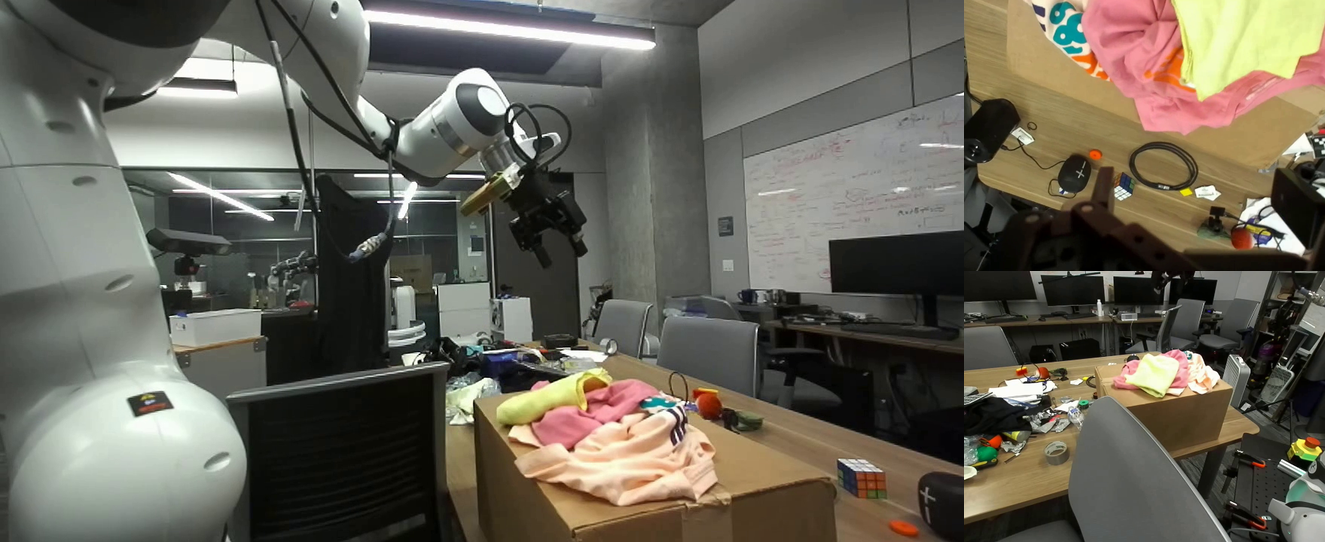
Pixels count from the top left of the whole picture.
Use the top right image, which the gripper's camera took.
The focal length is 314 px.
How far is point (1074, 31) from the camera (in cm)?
34.6
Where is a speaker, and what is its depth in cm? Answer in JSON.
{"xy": [1072, 175], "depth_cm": 96.6}
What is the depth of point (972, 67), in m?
0.859
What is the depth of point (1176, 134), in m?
0.530
